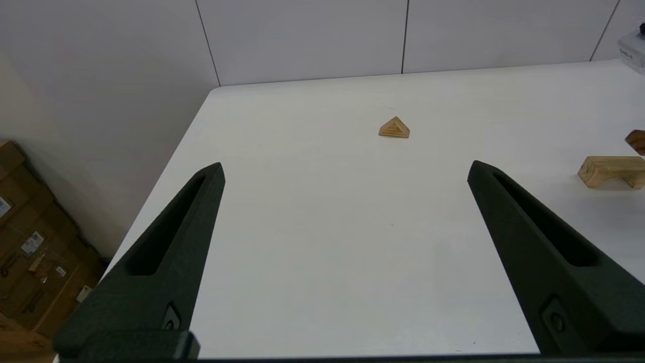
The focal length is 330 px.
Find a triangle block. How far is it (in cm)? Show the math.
Position in the image: (395, 129)
Opposite edges: (382, 125), (408, 127)
Apparent size = √((408 − 382)² + (127 − 125)²) = 26 px
Physical size ≈ 4.1 cm
Depth = focal length × physical size / apparent size = 330 × 4.1 / 26 = 52.0 cm
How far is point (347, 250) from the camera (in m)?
0.36
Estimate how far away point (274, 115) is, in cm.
60.1
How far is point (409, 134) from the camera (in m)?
0.52
